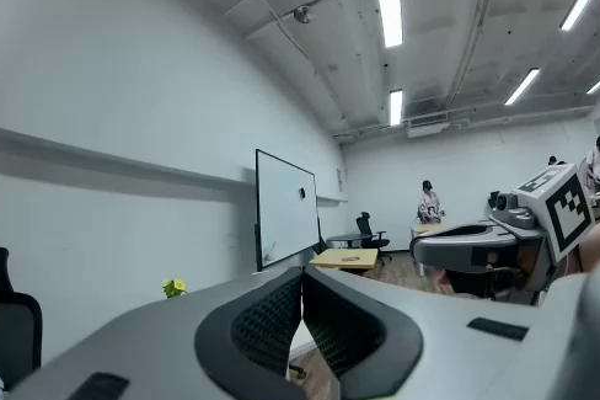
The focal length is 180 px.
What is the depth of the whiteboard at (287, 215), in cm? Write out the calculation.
Real size ≈ 92.2 cm
Opposite edges: (287, 161), (288, 257)
Size in the image = √((288 - 287)² + (257 - 161)²) = 96 px
Depth = focal length × real size / size in the image = 180 × 92.2 / 96 = 172.9 cm
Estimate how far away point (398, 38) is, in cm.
162.7
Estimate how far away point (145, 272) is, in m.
0.772
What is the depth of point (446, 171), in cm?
423.6
